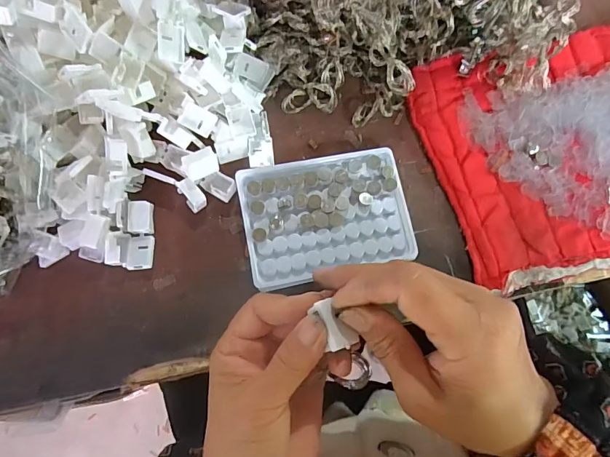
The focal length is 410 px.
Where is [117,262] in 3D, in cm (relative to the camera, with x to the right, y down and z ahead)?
(-14.5, 2.6, 31.6)

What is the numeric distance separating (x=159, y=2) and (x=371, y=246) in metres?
0.249

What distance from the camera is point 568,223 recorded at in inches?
13.47

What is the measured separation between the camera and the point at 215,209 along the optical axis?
0.341 meters

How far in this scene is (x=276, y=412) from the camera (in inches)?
8.37

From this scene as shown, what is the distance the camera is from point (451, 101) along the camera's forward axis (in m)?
0.363

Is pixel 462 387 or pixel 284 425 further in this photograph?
pixel 284 425

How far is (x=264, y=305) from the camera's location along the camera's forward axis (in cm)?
23.6

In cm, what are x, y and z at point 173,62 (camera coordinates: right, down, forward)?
(-10.1, -12.7, 31.4)

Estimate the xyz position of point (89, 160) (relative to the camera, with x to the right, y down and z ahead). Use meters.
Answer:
(-0.167, -0.053, 0.317)

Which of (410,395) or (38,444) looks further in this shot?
(38,444)

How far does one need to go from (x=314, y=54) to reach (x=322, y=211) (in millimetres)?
145

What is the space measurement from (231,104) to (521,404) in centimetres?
28.3

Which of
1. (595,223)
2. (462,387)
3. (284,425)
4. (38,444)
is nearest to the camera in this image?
(462,387)

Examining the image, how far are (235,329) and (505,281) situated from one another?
219 mm

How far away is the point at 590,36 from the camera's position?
381mm

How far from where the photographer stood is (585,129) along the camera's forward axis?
0.356m

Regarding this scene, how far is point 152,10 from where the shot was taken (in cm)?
31.3

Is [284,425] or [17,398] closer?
[284,425]

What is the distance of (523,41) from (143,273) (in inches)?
14.19

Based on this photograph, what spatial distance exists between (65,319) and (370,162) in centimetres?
27.5

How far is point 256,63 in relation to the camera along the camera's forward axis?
1.157ft

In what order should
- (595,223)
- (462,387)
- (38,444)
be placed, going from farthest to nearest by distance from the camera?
(38,444)
(595,223)
(462,387)
